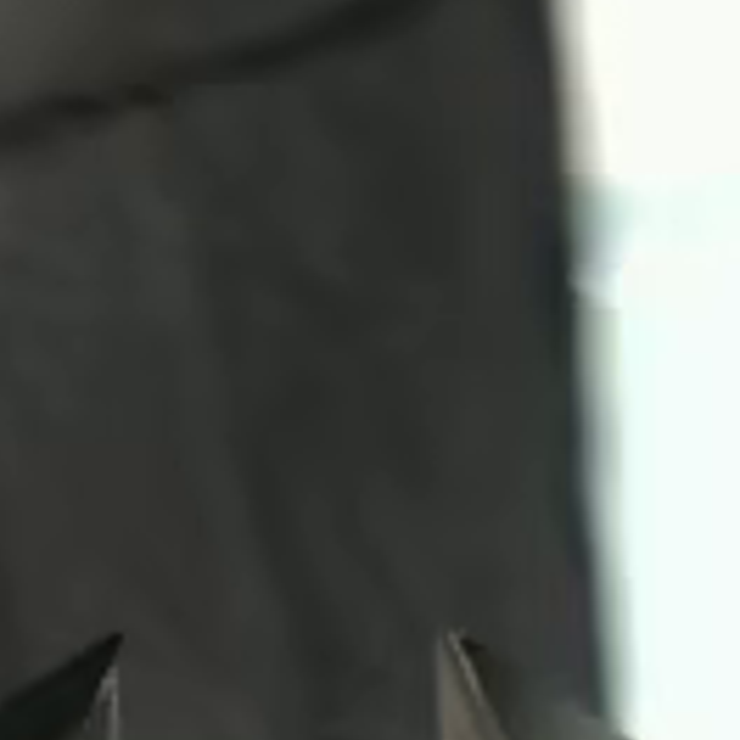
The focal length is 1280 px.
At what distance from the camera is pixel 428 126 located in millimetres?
281

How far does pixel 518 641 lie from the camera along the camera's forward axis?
291 mm

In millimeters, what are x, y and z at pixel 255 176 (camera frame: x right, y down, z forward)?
(-28, -48, 318)

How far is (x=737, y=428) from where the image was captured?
246 millimetres

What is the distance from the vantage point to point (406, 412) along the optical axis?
0.300m

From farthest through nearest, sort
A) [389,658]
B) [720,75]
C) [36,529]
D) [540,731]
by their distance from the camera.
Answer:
1. [36,529]
2. [389,658]
3. [720,75]
4. [540,731]

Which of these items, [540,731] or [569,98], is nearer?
[540,731]

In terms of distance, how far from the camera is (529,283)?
271mm

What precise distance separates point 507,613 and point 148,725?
14.5cm

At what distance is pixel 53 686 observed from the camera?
6.56 inches

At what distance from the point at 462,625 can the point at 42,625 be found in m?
0.178

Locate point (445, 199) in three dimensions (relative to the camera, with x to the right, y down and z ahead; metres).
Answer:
(0.016, -0.037, 0.281)

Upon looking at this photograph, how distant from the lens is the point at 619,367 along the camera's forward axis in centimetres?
26.0

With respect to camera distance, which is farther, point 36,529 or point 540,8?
point 36,529

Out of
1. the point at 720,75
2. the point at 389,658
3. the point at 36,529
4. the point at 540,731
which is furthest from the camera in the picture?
the point at 36,529

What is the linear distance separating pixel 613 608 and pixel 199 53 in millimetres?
168

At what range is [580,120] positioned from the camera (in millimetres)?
258

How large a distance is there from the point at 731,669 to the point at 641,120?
0.108 meters

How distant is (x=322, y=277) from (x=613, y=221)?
80 millimetres

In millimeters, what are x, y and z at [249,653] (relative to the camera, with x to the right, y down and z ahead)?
(-34, 79, 356)

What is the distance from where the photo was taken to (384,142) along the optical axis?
289 millimetres

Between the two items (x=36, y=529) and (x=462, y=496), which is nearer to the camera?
(x=462, y=496)

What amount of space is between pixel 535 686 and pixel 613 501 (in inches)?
3.86
